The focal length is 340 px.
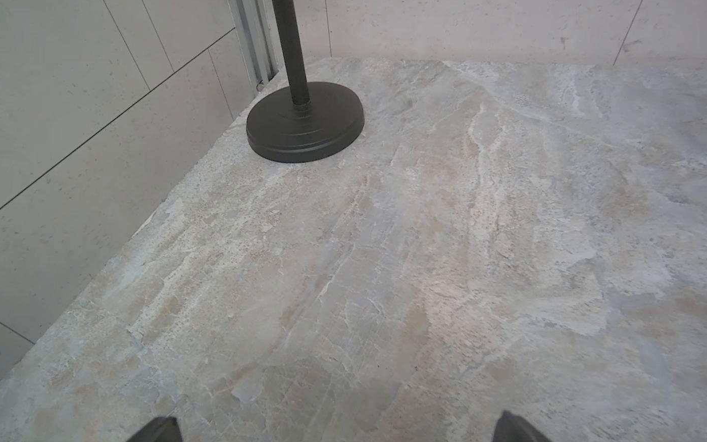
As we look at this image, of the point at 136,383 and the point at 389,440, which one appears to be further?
the point at 136,383

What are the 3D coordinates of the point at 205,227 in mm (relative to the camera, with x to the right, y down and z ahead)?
(-113, 5, 252)

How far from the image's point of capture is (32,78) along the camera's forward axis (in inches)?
8.98

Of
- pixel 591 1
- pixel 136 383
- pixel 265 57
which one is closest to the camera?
pixel 136 383

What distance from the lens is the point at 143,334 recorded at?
7.68 inches

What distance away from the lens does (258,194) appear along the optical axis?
0.272 metres

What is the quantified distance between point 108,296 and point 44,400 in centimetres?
6.2

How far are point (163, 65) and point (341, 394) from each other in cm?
31.9

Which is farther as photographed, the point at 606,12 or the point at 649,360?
the point at 606,12

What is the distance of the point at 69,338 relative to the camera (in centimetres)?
19.7

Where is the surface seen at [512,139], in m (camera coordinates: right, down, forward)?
(0.130, -0.062, 0.287)

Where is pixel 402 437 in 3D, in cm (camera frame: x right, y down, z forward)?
(2.2, 9.2, 15.1)

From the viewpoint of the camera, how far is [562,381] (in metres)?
0.162

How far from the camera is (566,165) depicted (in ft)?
0.854

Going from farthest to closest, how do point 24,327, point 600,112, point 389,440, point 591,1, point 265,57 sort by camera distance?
1. point 265,57
2. point 591,1
3. point 600,112
4. point 24,327
5. point 389,440

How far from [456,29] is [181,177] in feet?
1.078

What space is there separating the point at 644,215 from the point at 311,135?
0.800 feet

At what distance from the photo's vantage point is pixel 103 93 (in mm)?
273

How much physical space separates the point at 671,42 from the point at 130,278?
0.506 meters

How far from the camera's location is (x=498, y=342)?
176 mm

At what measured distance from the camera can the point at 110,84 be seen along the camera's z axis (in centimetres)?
27.8

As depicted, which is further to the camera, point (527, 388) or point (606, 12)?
point (606, 12)

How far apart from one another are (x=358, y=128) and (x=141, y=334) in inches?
8.87
